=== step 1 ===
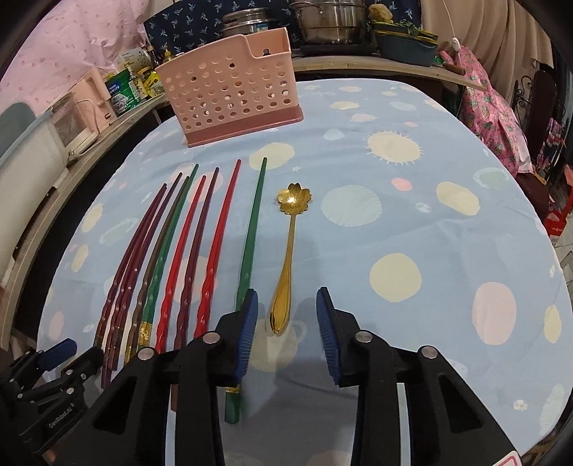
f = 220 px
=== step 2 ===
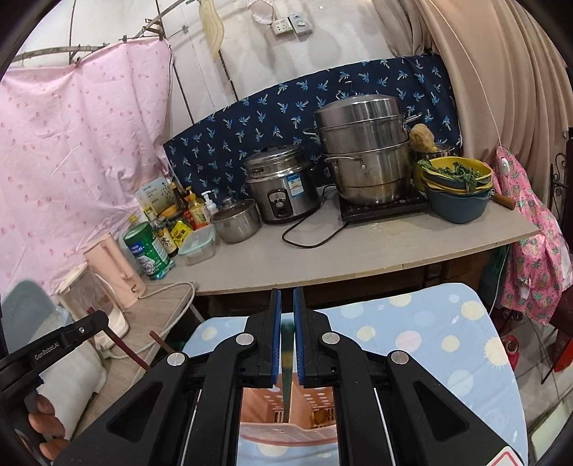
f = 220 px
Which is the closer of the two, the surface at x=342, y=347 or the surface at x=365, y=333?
The surface at x=342, y=347.
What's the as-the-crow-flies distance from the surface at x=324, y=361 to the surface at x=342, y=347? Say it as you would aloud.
Eight millimetres.
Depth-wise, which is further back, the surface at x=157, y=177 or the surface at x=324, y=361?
The surface at x=157, y=177.
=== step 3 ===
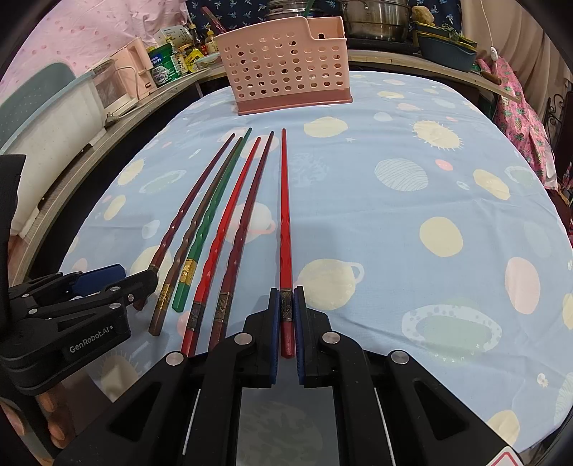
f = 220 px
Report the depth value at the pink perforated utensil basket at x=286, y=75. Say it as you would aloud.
Two hundred fifty-five millimetres.
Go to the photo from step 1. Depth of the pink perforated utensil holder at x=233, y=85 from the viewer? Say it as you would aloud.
Two hundred thirty-six millimetres.
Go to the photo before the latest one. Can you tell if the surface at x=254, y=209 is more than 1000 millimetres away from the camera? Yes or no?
No.
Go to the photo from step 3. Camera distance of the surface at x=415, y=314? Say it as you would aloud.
One hundred eight millimetres.
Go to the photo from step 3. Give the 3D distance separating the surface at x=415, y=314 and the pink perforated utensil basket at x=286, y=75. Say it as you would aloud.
Three hundred twenty-six millimetres.
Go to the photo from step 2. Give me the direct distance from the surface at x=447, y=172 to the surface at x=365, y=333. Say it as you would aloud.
Four hundred seventy-nine millimetres.
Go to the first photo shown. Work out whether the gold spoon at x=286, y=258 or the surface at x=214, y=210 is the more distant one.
The surface at x=214, y=210.
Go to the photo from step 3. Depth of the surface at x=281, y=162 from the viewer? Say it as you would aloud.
Two hundred eleven millimetres.
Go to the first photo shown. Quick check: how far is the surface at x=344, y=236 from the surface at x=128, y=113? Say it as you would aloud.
Eight hundred sixteen millimetres.
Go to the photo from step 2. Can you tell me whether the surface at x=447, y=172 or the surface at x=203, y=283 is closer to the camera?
The surface at x=447, y=172.
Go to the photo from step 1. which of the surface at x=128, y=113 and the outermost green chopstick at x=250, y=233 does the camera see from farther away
The surface at x=128, y=113.
